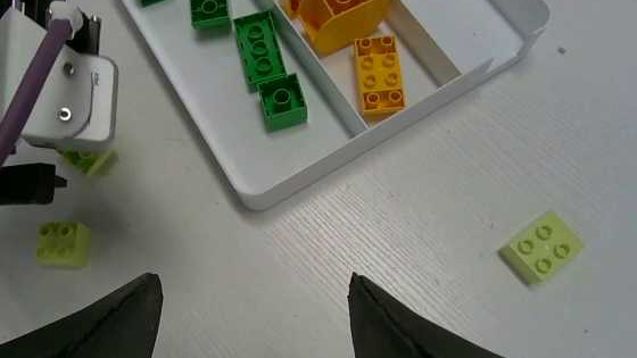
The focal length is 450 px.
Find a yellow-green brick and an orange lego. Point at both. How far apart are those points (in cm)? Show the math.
Yellow-green brick: at (549, 243), depth ≈ 29.5 cm
Orange lego: at (375, 53), depth ≈ 34.7 cm
Gap across the image ≈ 18.1 cm
Depth gap = 34.7 - 29.5 = 5.2 cm
Total distance = √(gap across the image² + depth gap²) = √(18.1² + 5.2²) = 18.8 cm
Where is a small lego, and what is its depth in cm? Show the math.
Position in the image: (61, 240)
Edge pixels: (62, 266), (64, 221)
Size in pixels = √((64 - 62)² + (266 - 221)²) = 45 px
Actual size ≈ 3.3 cm
Distance from the camera = focal length · actual size / size in pixels = 450 · 3.3 / 45 = 33.0 cm
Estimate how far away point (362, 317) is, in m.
0.132
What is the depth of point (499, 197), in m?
0.325
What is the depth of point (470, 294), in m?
0.310
